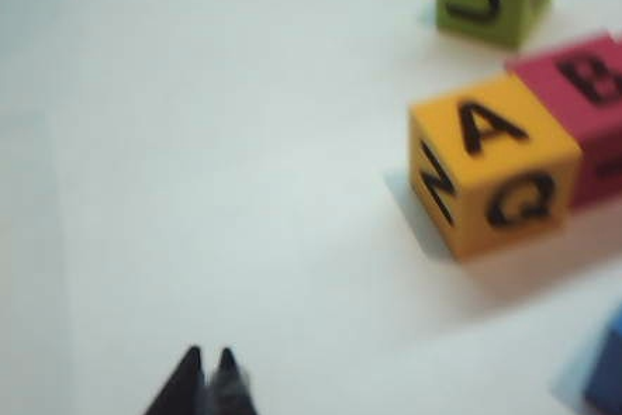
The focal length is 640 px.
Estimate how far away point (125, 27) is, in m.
0.44
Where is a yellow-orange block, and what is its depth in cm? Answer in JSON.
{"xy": [494, 163], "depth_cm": 24.6}
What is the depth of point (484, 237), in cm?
26.9
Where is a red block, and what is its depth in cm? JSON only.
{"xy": [614, 101], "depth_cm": 26.0}
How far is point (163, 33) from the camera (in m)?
0.43
